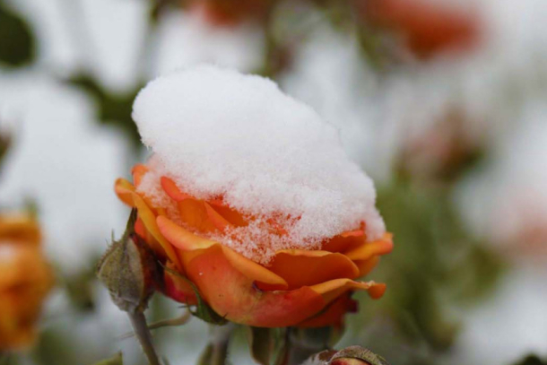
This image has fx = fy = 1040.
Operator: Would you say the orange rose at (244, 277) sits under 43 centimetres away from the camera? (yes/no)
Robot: yes
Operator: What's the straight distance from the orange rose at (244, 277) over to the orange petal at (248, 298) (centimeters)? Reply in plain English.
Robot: They're about 0.5 centimetres apart.
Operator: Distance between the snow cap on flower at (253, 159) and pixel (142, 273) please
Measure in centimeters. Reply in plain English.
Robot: The distance is about 3.4 centimetres.
